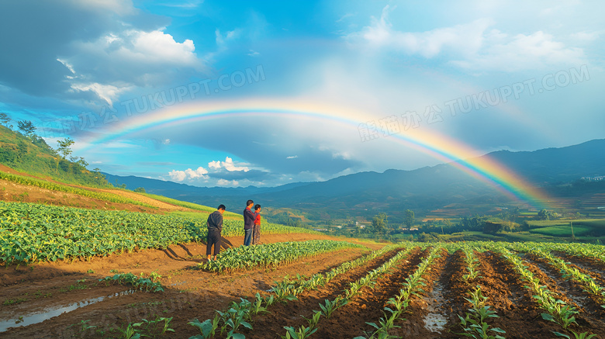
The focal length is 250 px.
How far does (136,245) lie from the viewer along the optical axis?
1305 cm

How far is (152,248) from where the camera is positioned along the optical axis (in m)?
13.8

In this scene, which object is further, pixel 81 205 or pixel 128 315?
pixel 81 205

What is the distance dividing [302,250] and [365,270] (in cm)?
467

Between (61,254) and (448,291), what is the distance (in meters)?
14.7

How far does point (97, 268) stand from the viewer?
10188 millimetres

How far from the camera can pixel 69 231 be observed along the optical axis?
10.5 meters

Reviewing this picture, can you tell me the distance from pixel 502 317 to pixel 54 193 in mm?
38746

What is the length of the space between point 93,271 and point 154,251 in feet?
14.3

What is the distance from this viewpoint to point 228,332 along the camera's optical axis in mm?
4180

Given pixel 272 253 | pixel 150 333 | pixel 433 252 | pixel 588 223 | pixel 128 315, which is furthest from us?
pixel 588 223

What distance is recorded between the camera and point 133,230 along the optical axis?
46.1ft

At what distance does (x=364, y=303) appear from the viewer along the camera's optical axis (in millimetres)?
7098

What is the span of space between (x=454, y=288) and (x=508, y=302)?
6.44 ft

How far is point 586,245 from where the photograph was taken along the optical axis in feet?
80.6

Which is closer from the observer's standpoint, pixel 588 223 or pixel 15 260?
pixel 15 260

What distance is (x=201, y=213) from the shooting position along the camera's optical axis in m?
47.5

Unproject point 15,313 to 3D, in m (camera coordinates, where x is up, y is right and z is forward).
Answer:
(-3.13, -6.26, 5.36)

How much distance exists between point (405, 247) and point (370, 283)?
23171 millimetres

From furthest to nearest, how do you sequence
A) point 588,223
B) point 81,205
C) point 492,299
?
point 588,223, point 81,205, point 492,299

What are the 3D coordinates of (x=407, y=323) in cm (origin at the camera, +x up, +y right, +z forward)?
(-368, 252, 588)

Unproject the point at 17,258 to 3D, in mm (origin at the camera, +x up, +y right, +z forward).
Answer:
(-2912, -9304, 8023)

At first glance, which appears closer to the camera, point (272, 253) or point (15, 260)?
point (15, 260)
